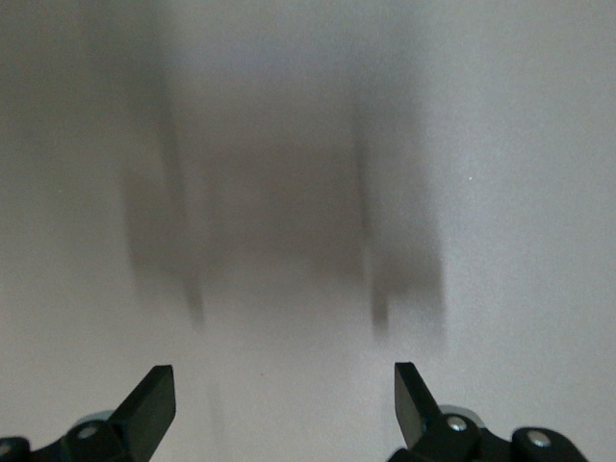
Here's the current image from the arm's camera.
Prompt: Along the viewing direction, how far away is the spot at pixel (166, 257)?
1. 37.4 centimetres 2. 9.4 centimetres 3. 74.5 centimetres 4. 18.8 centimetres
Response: 4.

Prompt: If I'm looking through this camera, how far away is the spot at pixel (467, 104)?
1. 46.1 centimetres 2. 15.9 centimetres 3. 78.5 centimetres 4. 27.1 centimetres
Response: 2.

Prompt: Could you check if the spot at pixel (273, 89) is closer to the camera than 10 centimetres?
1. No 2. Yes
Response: 1.

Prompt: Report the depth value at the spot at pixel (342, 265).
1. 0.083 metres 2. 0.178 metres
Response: 2.

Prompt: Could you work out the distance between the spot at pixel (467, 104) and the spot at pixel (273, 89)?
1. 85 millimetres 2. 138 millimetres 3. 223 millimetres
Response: 1.

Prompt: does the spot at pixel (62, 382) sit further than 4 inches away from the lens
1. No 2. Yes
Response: 2.

